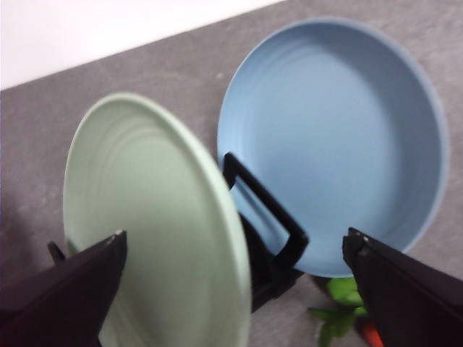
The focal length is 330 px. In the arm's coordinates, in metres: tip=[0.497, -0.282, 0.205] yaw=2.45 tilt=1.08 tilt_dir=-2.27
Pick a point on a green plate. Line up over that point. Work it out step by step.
Green plate: pixel (151, 223)
Where the gripper would land: (235, 280)
Gap right in the image ≈ -0.056 m
Gap up in the image ≈ 0.054 m
Image right, in the arm's axes = (cos(yaw), sin(yaw)) = (cos(2.45), sin(2.45)) = (-0.770, 0.638)
Image up, in the arm's axes = (-sin(yaw), cos(yaw)) = (-0.638, -0.770)
Move = gap right × image right + gap up × image up = -0.056 × (-0.770, 0.638) + 0.054 × (-0.638, -0.770) = (0.009, -0.077) m
Target = tip + move = (0.497, -0.282) + (0.009, -0.077) = (0.506, -0.359) m
Distance to move = √(0.009² + (-0.077)²) = 0.078 m
Lined up before the move (within 0.02 m)? 0.078 ≥ 0.02, so no
